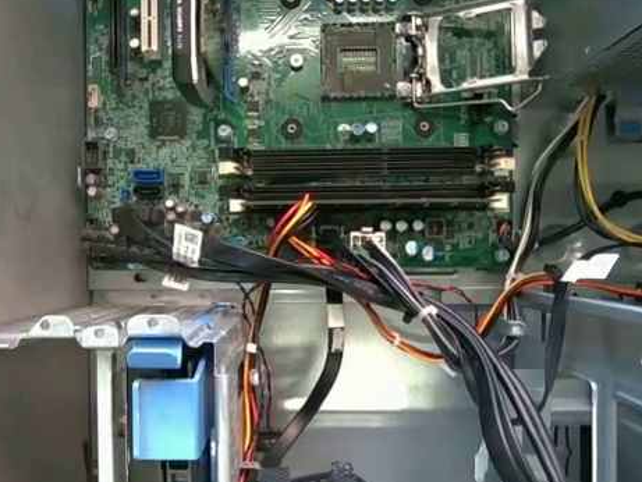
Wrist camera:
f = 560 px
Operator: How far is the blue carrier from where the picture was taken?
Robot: ~6.8 inches.
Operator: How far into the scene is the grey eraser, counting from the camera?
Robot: Grey eraser not visible.
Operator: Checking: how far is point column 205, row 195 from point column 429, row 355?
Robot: ~6.1 inches.
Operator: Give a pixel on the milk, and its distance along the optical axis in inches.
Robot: Milk not visible.
